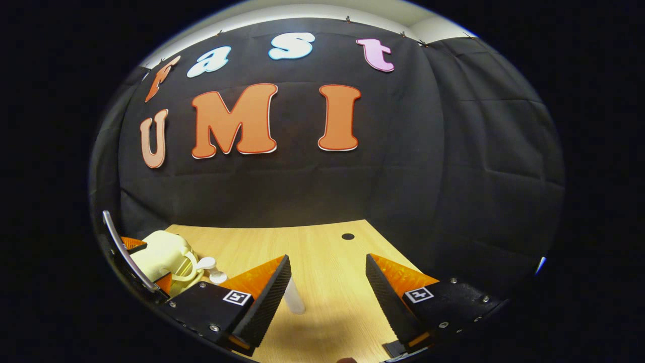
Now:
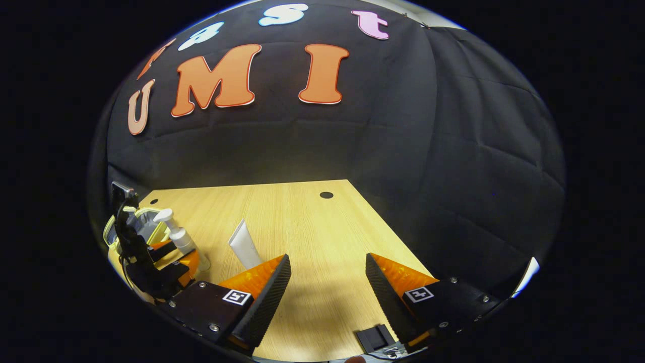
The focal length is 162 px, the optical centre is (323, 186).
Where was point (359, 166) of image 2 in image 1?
[377, 207]
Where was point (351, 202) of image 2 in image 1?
[372, 242]
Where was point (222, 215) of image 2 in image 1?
[251, 257]
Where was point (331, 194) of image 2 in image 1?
[353, 236]
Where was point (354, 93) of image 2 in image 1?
[368, 136]
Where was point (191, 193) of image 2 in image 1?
[214, 232]
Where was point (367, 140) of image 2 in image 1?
[382, 181]
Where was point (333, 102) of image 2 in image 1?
[350, 148]
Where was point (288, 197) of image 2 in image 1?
[313, 240]
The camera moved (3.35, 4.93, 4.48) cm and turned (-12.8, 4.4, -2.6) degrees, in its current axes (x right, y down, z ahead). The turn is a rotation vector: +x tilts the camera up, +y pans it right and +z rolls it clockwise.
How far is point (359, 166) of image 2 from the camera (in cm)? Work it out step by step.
In image 1: (377, 207)
Lens distortion: small
Without the rotation = (377, 207) rotated by (12.8, -4.4, 2.6) degrees = (363, 173)
Disparity in y = 173 - 166 = 7 px, too small to triangulate
Estimated depth: about 72.9 cm
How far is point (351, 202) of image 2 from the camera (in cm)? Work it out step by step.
In image 1: (372, 242)
Lens distortion: too large to triangulate
Estimated depth: about 57.0 cm
